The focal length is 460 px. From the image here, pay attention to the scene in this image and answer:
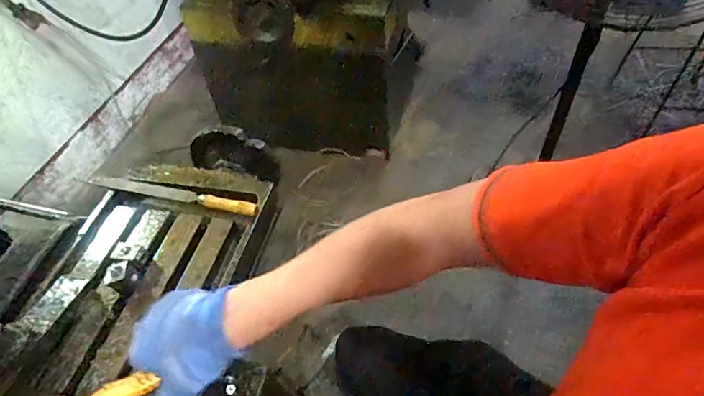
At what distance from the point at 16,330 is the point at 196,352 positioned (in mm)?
220

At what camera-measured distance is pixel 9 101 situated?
5.279 ft

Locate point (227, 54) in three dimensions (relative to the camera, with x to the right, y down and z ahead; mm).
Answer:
(-425, -486, 1597)

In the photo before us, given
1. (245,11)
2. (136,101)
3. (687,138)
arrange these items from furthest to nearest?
(136,101), (245,11), (687,138)

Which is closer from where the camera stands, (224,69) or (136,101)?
(224,69)

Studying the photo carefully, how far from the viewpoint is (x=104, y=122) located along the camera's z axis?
2004 millimetres

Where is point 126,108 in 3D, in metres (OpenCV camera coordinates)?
(-1.004, -0.398, 2.081)

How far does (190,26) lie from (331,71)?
0.59 meters

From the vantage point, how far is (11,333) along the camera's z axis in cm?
46.4

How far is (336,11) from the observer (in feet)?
3.94

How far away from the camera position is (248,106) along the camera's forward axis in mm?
1782

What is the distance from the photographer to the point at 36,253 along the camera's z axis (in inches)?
23.19

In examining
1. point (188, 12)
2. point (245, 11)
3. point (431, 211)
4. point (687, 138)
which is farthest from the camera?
point (188, 12)

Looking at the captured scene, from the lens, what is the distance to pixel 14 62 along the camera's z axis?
5.290 feet

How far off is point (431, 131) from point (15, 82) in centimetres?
146.4

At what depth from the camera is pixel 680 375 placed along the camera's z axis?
0.662ft

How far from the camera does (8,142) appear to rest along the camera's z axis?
1.62 metres

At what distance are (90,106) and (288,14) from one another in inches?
47.67

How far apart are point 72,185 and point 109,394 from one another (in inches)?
70.46

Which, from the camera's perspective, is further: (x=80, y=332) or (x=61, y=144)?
(x=61, y=144)

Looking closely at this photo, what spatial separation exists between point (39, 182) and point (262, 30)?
1184 millimetres

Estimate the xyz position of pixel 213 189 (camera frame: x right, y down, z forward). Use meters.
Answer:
(-0.197, -0.012, 0.659)

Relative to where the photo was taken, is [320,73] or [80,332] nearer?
[80,332]
